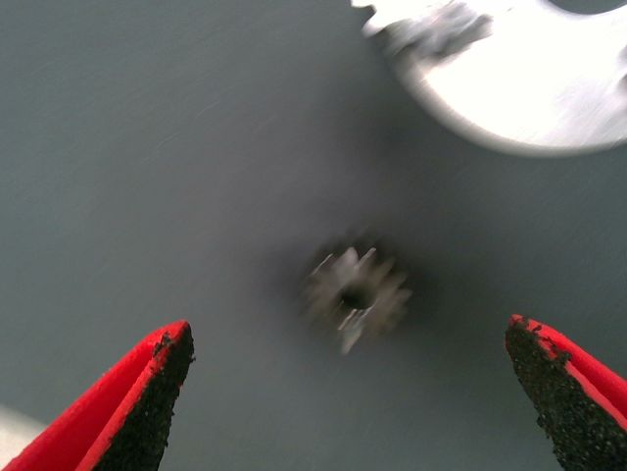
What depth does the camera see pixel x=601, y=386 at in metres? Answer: 0.072 m.
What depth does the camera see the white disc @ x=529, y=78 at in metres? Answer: 0.125 m.
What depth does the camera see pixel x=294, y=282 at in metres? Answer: 0.167 m.
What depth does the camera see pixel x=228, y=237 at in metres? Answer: 0.162 m.
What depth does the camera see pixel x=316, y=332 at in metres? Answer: 0.176 m.
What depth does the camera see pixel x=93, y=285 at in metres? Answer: 0.177 m.
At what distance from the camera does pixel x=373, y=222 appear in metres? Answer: 0.154 m.
